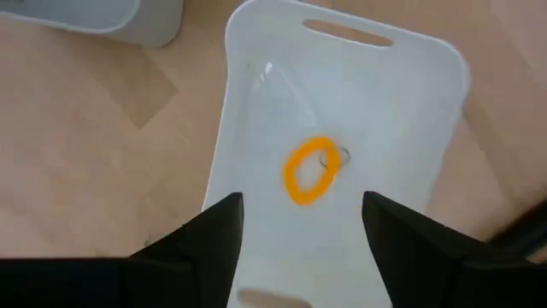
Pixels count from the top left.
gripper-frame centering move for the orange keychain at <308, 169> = right: 0.7 inches, down: 1.5 inches
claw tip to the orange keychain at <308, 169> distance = 5.0 inches
